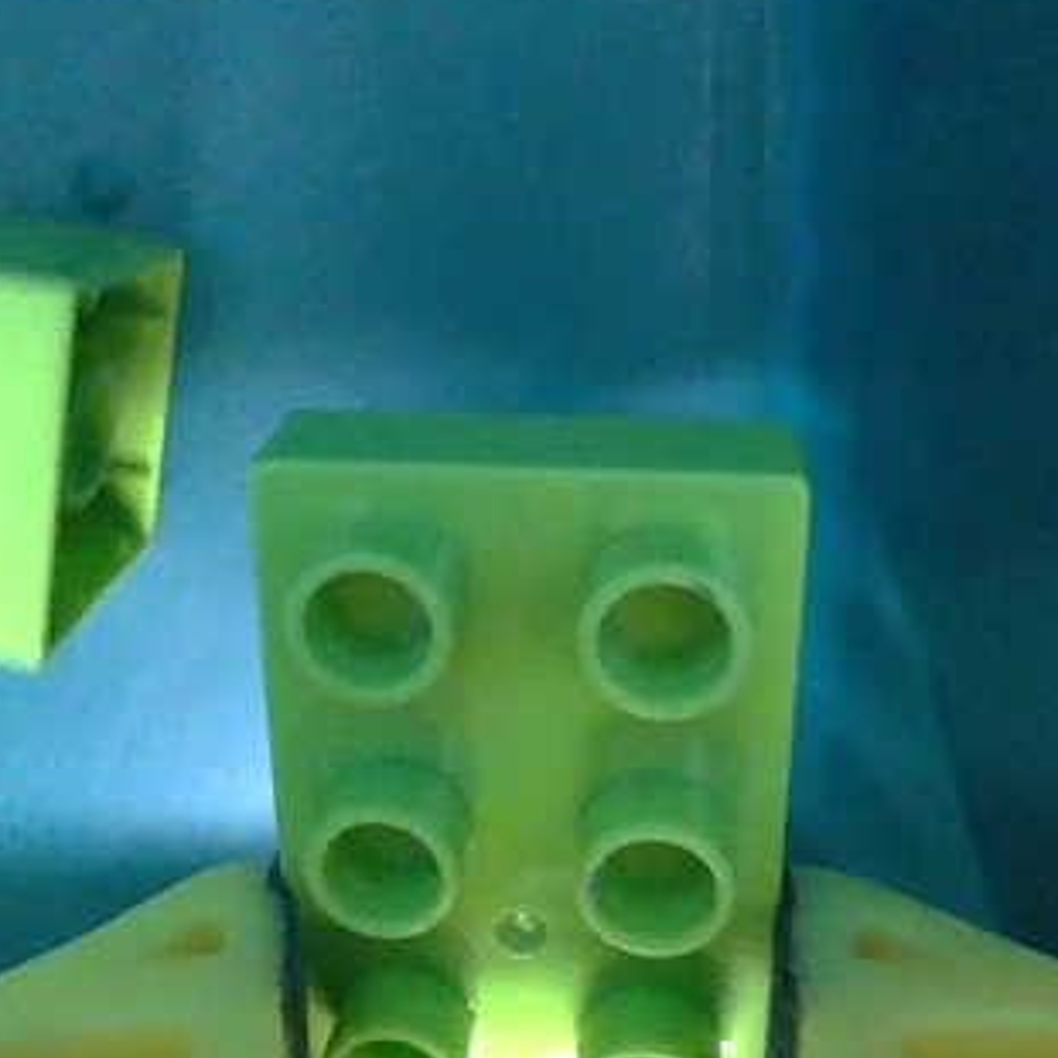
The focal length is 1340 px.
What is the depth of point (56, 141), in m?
0.126
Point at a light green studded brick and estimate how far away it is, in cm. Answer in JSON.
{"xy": [530, 619], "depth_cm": 7.9}
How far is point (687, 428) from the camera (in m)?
0.083
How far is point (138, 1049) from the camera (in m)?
0.069
